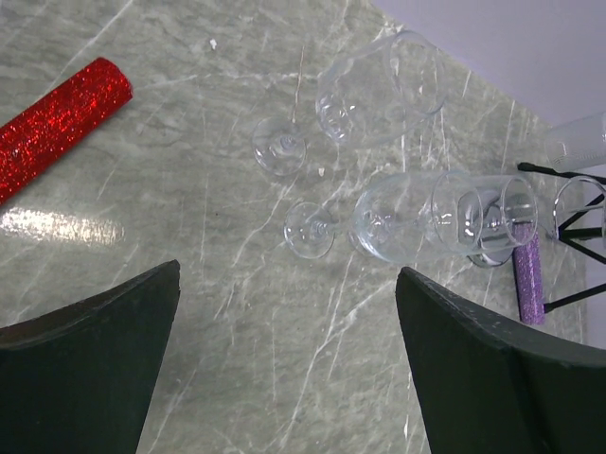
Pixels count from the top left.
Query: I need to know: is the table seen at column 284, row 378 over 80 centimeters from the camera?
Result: No.
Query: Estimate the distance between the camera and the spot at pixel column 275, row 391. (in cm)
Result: 39.7
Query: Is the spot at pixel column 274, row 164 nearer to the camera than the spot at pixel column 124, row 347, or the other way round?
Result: spot at pixel column 124, row 347
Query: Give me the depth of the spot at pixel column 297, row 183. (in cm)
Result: 43.5
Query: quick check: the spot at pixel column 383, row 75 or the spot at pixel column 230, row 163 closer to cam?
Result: spot at pixel column 230, row 163
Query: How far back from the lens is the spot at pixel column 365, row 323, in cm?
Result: 47.4
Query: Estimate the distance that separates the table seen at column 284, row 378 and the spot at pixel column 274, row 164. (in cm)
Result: 23.8
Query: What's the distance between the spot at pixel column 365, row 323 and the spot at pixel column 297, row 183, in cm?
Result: 19.8
